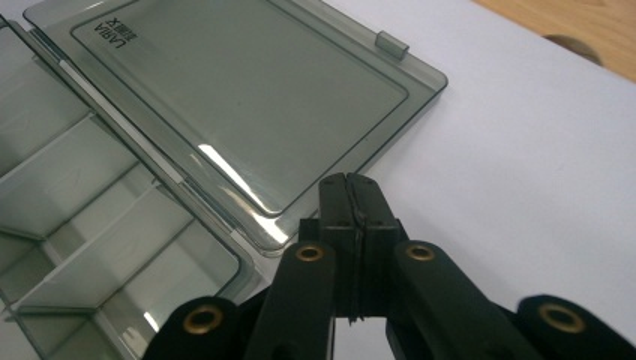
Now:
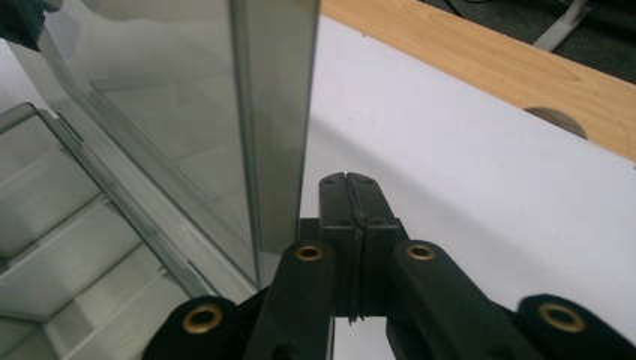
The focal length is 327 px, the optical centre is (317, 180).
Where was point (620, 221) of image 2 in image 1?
[628, 150]
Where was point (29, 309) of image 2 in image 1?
[23, 226]
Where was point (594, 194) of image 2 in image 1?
[605, 123]
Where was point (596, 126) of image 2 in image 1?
[615, 56]
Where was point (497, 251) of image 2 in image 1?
[500, 178]
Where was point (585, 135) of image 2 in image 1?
[602, 66]
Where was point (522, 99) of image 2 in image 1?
[538, 26]
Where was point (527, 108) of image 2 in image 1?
[545, 36]
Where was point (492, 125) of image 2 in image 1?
[505, 50]
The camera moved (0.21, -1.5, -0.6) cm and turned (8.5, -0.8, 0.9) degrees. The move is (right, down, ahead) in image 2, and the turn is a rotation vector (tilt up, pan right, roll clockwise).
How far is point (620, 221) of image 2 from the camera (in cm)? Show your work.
Same point in image 1: (628, 150)
Lens distortion: small
Without the rotation = (628, 150) rotated by (-8.5, 0.8, -0.9) degrees = (635, 194)
Parallax in y = 194 − 221 = -27 px
Pixels from centre = 194 − 180 = 14 px
Depth = (focal length × move down − pixels from centre × move ahead) ÷ parallax = (327 × (-1.5) − 14 × (-0.6)) ÷ (-27) = (-490.5 − (-8.4)) ÷ (-27) = -482.1 ÷ (-27) = 17.9 cm
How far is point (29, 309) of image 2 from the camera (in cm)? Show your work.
Same point in image 1: (23, 226)
Lens distortion: small
Without the rotation = (23, 226) rotated by (-8.5, 0.8, -0.9) degrees = (23, 281)
Parallax in y = 281 − 309 = -28 px
Pixels from centre = 281 − 180 = 101 px
Depth = (focal length × move down − pixels from centre × move ahead) ÷ parallax = (327 × (-1.5) − 101 × (-0.6)) ÷ (-28) = (-490.5 − (-60.6)) ÷ (-28) = -429.9 ÷ (-28) = 15.4 cm
